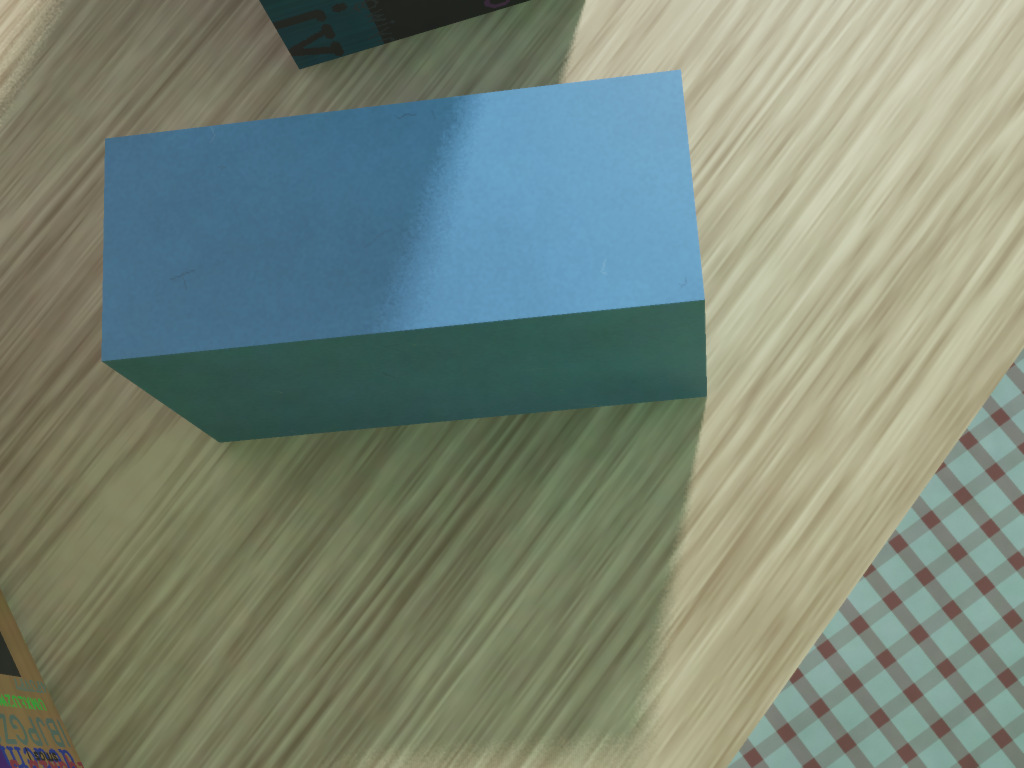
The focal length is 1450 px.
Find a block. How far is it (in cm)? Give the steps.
Location: (409, 261)
Endpoints: (103, 292), (697, 232)
Span in pixels = √((697 - 103)² + (292 - 232)²) = 597 px
True span ≈ 9.2 cm
Depth = focal length · true span / span in pixels = 1450 · 9.2 / 597 = 22.3 cm
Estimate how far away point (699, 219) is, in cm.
27.7
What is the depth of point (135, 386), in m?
0.283
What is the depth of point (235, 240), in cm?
22.7
